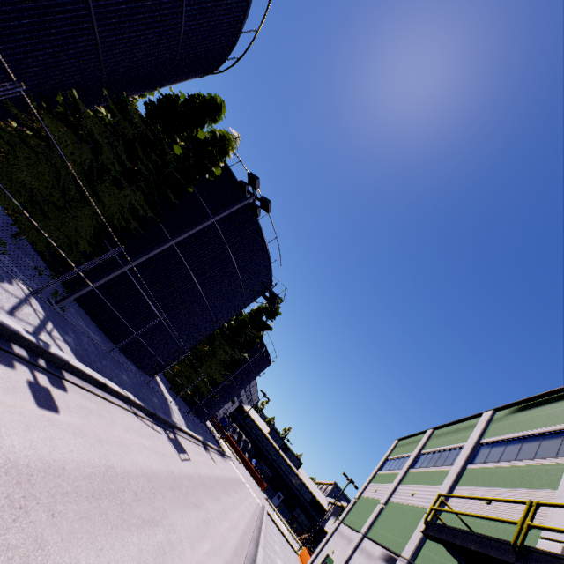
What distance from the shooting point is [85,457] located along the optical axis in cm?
572

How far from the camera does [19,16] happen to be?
7.35m

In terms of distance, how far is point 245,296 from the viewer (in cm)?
2362

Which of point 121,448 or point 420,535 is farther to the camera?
point 420,535

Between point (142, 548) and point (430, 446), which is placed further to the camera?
point (430, 446)

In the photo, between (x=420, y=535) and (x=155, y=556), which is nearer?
(x=155, y=556)

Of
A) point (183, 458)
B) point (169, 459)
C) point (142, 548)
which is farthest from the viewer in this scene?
point (183, 458)

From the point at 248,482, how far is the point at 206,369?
24128 mm

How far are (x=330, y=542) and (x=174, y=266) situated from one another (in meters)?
27.9

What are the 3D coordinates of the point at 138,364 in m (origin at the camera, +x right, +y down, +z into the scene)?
(-9.62, 5.53, 18.94)

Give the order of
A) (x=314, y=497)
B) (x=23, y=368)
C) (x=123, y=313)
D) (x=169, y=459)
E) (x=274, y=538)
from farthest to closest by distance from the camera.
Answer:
(x=314, y=497) > (x=274, y=538) > (x=123, y=313) > (x=169, y=459) > (x=23, y=368)

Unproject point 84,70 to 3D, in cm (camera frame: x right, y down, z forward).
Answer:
(-683, -732, 973)

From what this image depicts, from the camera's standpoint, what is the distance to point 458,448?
1855 cm

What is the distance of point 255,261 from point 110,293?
9.91 meters

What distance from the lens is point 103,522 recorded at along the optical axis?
4855 millimetres

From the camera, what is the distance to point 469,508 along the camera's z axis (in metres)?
13.2

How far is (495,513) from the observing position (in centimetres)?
1156

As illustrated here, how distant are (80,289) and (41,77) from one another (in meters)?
7.16

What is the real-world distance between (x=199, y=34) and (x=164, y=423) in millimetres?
17920

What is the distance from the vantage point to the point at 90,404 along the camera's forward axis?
7.86 meters

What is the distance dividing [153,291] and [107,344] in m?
3.84

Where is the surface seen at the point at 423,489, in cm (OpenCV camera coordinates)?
(913, 1340, 1820)

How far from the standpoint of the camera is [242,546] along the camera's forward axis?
1245 centimetres
